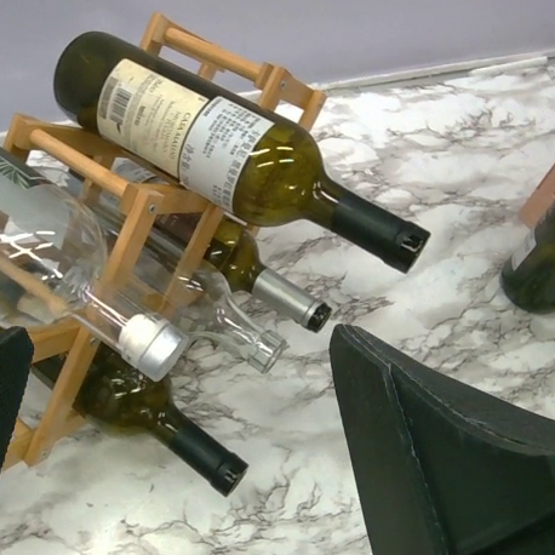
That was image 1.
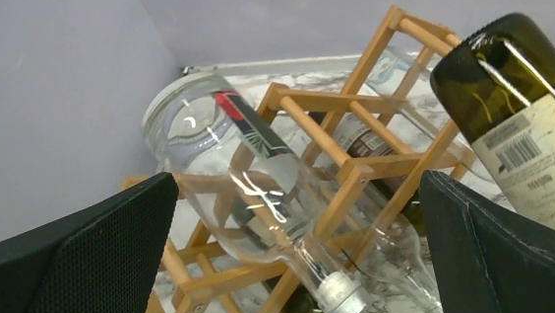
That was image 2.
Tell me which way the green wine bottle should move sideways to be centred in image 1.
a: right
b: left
a
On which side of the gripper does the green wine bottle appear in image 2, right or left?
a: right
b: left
a
